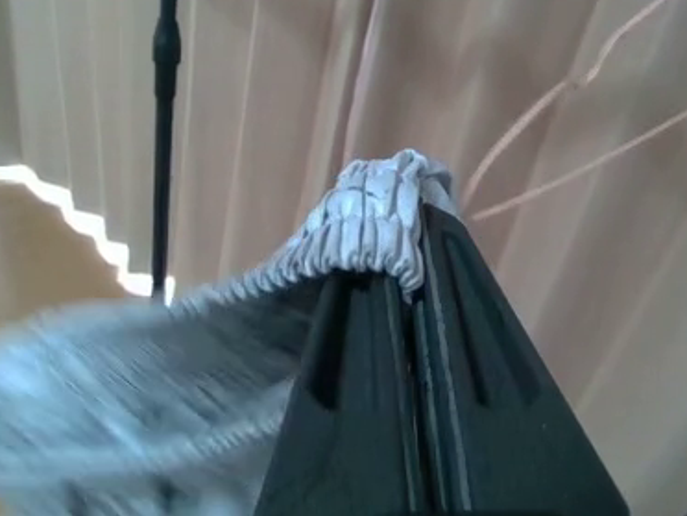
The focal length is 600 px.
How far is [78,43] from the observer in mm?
1219

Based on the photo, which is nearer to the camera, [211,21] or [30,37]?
[211,21]

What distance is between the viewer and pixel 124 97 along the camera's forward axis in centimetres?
120.8

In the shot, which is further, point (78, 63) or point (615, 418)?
point (78, 63)

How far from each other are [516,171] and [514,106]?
8.8 centimetres

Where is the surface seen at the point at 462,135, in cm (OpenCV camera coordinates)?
(16.8, -17.2, 84.4)

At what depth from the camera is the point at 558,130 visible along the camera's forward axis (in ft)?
2.51

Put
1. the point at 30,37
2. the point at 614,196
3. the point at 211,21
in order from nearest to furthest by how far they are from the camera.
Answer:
the point at 614,196 < the point at 211,21 < the point at 30,37

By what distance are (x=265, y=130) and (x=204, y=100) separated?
135 mm

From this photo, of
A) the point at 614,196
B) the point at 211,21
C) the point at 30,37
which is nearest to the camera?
the point at 614,196

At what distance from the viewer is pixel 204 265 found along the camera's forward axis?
49.70 inches

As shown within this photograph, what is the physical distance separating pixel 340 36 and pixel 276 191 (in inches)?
12.09

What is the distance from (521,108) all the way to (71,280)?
1125 mm

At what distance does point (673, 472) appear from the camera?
86.3 cm

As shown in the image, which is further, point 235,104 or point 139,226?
point 139,226

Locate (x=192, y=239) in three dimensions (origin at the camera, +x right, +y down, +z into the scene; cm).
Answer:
(-30.9, -3.9, 125.0)

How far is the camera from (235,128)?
1.07 m

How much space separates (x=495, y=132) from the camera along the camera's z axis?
0.82 metres

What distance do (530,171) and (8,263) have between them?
1.24 metres

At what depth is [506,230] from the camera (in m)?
0.86

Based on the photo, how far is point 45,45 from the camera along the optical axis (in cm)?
127.4

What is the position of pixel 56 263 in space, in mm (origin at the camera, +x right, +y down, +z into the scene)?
(-696, 13, 1475)

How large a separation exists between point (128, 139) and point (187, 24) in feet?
1.05
